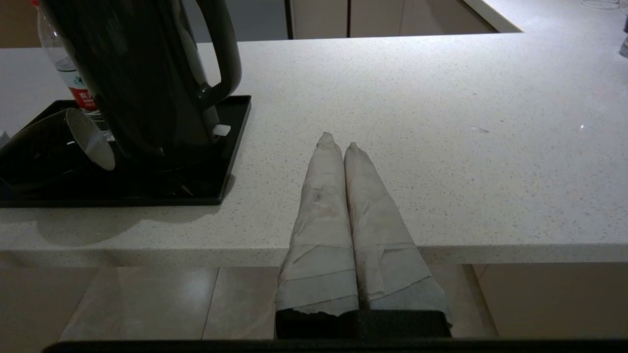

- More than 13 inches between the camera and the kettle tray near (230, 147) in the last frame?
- yes
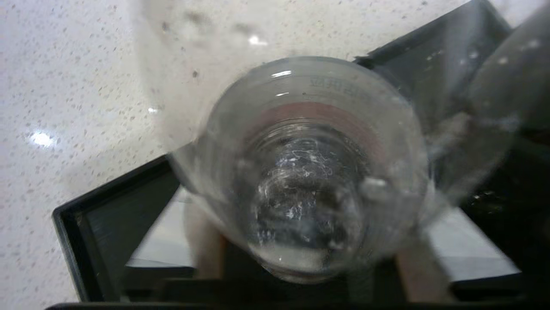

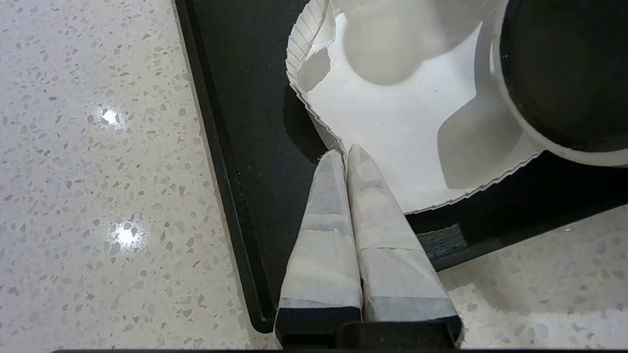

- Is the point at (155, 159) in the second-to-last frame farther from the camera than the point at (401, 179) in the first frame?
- no
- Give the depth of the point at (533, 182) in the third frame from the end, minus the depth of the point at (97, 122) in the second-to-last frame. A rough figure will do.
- 7 inches
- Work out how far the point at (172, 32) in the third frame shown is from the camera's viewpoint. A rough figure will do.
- about 6 inches
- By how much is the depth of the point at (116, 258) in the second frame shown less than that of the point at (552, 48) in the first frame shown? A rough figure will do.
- 19 inches
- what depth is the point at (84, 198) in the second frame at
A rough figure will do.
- about 8 inches
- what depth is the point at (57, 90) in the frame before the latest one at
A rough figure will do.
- about 9 inches
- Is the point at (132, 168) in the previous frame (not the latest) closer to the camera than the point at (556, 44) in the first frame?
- yes
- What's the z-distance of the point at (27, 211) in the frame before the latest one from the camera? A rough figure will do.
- about 8 inches
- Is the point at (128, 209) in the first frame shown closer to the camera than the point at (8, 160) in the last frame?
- no
